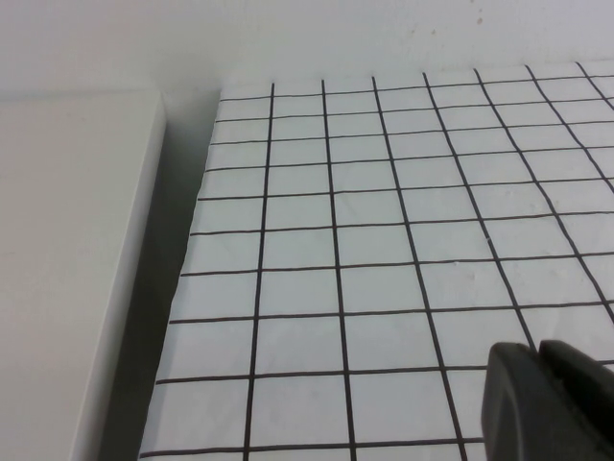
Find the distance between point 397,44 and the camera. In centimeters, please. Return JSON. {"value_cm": 62}
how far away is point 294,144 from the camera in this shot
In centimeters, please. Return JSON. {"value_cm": 54}
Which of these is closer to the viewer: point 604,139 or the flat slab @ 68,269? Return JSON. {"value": "flat slab @ 68,269"}
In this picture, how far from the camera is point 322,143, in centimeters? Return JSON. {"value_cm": 54}
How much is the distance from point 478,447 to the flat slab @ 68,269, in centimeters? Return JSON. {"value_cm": 30}
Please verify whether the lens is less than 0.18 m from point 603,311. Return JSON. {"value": false}
